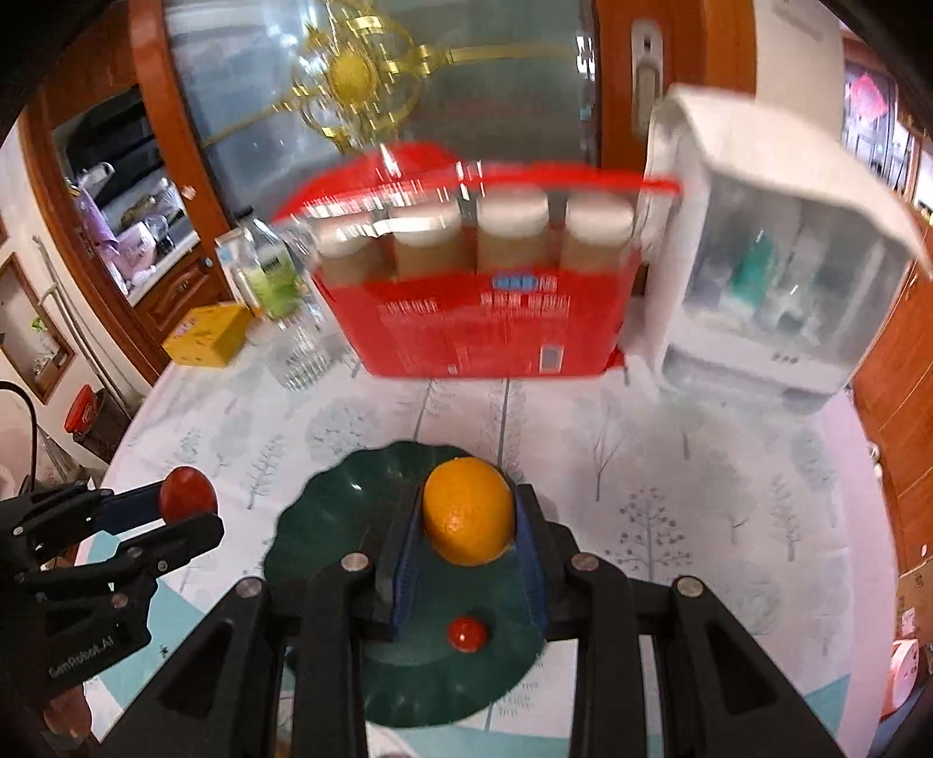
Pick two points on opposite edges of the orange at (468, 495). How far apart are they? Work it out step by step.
Physical size ≈ 3.6 cm
Edge pixels: (467, 456), (470, 566)
Apparent size = √((470 − 467)² + (566 − 456)²) = 110 px
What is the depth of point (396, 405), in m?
0.377
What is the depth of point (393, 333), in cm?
32.5
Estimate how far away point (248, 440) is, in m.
0.369
